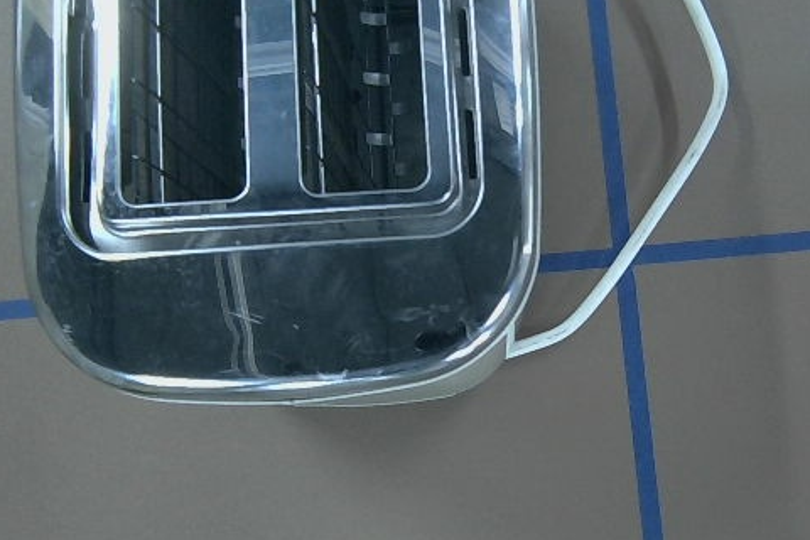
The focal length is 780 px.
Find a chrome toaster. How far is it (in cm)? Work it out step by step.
Location: (275, 145)
Opposite edges: (17, 166), (539, 166)
Size in pixels = 539 - 17 = 522 px
Actual size ~ 15.2 cm
Depth = focal length * actual size / size in pixels = 780 * 15.2 / 522 = 22.7 cm
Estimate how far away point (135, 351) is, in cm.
22.0
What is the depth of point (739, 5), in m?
0.421
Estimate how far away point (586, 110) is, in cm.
41.7
